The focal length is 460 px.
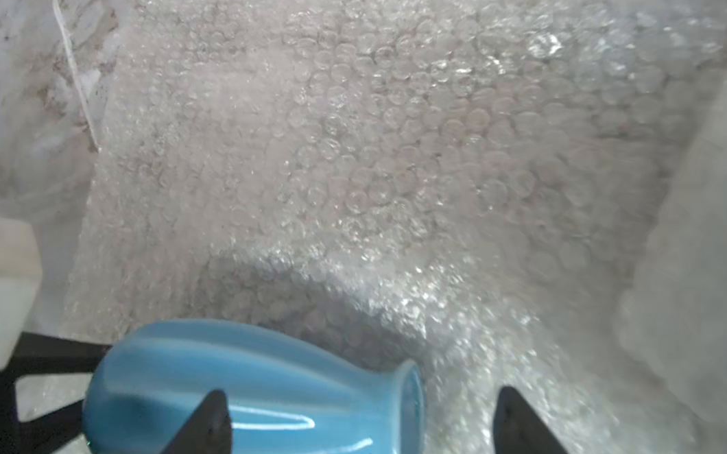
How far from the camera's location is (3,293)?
112mm

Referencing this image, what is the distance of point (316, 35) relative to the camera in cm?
21.7

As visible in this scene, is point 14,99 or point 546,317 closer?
point 546,317

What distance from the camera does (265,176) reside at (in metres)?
0.226

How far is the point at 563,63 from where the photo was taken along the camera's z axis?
0.171 m

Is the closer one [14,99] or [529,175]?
[529,175]

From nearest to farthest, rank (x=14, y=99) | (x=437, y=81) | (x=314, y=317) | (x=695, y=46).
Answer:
1. (x=695, y=46)
2. (x=437, y=81)
3. (x=314, y=317)
4. (x=14, y=99)

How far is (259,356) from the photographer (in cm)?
17.1

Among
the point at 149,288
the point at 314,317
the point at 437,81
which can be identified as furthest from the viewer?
the point at 149,288

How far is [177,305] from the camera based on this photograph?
0.809 ft

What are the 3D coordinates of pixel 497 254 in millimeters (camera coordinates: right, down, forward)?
(51, 9, 180)

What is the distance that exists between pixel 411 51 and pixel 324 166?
0.206 feet

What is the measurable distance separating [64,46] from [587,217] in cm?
33.5

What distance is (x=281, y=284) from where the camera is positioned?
220 mm

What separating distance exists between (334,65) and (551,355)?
0.145m

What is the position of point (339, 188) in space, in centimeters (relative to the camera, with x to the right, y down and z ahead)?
(-1.1, -1.7, 20.9)

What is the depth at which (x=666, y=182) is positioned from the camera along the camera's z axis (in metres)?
0.157

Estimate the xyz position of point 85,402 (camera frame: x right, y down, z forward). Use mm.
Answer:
(-100, 57, 176)

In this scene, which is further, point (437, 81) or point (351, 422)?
point (437, 81)

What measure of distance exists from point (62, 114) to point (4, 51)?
0.095m

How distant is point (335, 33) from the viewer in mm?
213

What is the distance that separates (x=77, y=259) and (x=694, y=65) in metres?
0.321
